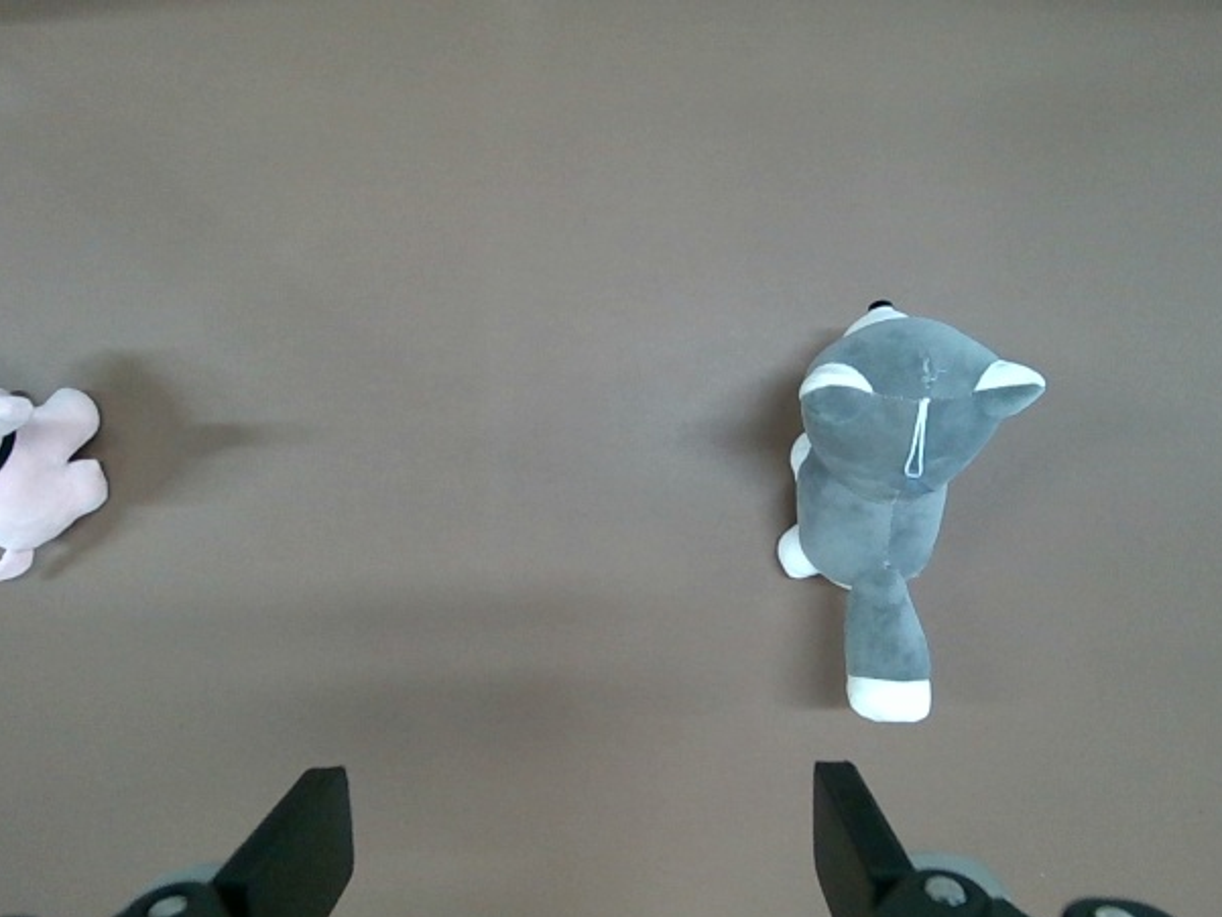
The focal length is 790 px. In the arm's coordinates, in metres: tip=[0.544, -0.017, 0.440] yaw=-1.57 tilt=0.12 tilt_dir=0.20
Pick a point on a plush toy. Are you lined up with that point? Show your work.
Plush toy: pixel (903, 397)
Where the gripper would land: (630, 569)
Offset right in the picture ~ 0.161 m
Offset up in the picture ~ 0.111 m
Picture right, in the arm's axes = (cos(yaw), sin(yaw)) = (cos(-1.57), sin(-1.57)) = (0.001, -1.000)
Picture up, in the arm's axes = (-sin(yaw), cos(yaw)) = (1.000, 0.001)
Move = offset right * picture right + offset up * picture up = 0.161 * (0.001, -1.000) + 0.111 * (1.000, 0.001) = (0.111, -0.161) m
Target = tip + move = (0.544, -0.017) + (0.111, -0.161) = (0.655, -0.178) m
Length of the move = sqrt(0.111**2 + (-0.161)**2) = 0.196 m
Lined up (within 0.02 m)? 0.196 >= 0.02, so no
